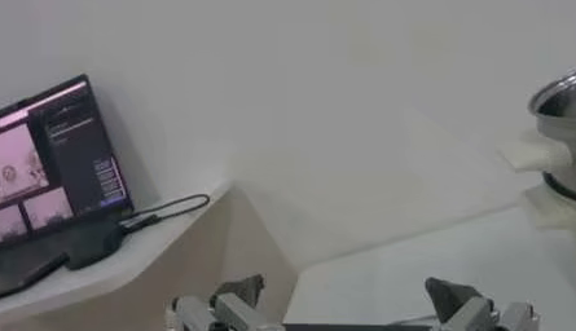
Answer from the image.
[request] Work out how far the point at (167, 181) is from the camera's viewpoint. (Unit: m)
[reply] The point at (167, 181) sits about 0.795 m away.
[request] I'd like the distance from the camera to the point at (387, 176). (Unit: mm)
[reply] Approximately 703 mm.
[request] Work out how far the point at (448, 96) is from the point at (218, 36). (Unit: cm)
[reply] Just about 38.3 cm.
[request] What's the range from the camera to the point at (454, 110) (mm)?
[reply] 654 mm from the camera.
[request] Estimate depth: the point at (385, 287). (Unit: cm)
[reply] 59.9 cm.
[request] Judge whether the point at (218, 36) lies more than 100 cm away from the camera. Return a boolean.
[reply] False
